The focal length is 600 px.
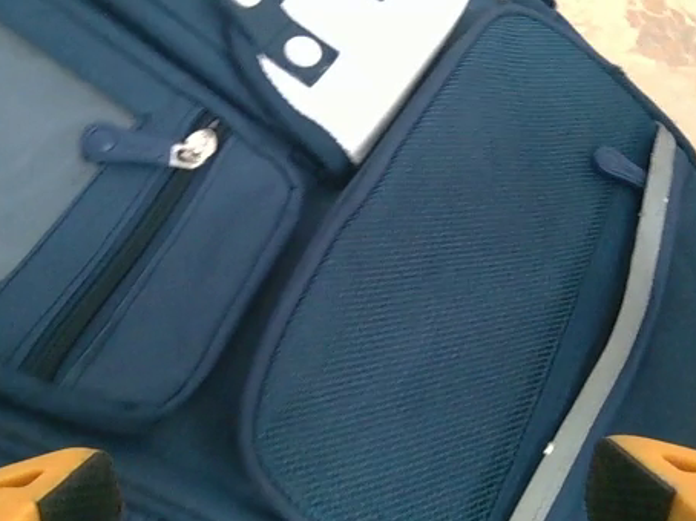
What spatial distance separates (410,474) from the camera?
0.188 metres

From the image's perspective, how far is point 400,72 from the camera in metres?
0.250

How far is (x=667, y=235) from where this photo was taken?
0.249 metres

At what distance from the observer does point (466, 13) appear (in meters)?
0.280

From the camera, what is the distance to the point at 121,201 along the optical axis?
0.198 m

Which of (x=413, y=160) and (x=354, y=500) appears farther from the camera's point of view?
(x=413, y=160)

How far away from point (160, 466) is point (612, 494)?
132 millimetres

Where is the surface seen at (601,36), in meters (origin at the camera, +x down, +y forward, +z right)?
(-0.158, 0.418, 0.179)

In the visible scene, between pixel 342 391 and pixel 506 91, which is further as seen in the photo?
pixel 506 91

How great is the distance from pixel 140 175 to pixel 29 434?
8.8cm

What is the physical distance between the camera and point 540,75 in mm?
266

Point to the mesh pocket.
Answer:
(471,348)

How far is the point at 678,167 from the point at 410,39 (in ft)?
0.438

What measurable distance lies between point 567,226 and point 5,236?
20.9 centimetres

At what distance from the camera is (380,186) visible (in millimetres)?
223

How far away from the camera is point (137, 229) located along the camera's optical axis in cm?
19.7

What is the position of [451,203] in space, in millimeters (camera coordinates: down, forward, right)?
(-22, 233, 40)
